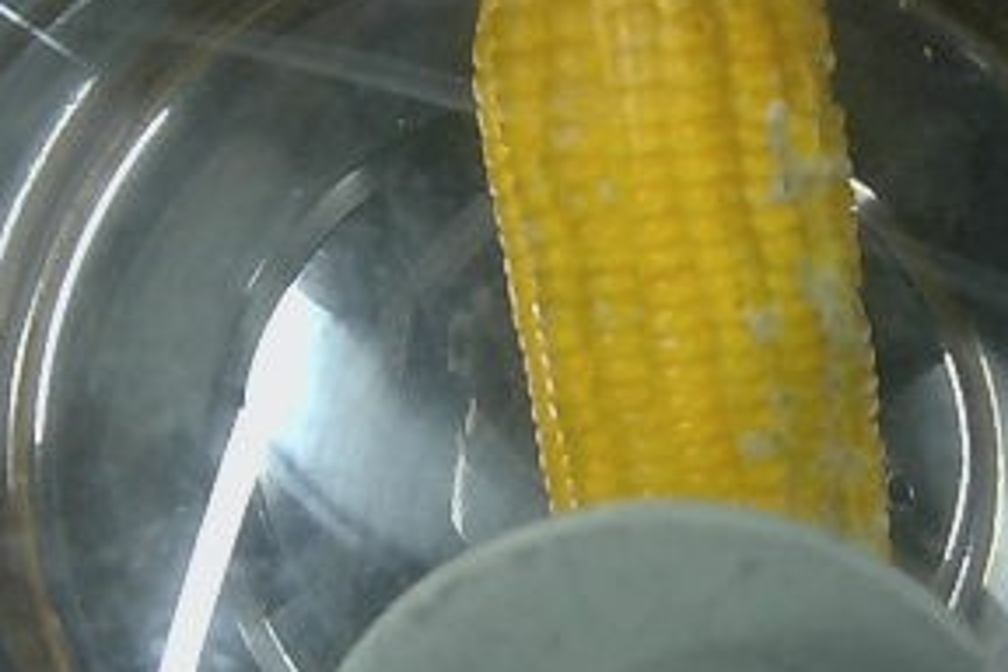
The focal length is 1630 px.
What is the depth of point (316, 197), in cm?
26.1
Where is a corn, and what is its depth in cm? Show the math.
Pixel: (680, 246)
Edge pixels: (504, 255), (855, 212)
Apparent size = √((855 − 504)² + (255 − 212)²) = 354 px
Physical size ≈ 4.9 cm
Depth = focal length × physical size ÷ apparent size = 1630 × 4.9 ÷ 354 = 22.6 cm
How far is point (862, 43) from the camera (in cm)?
25.0
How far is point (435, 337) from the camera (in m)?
0.27
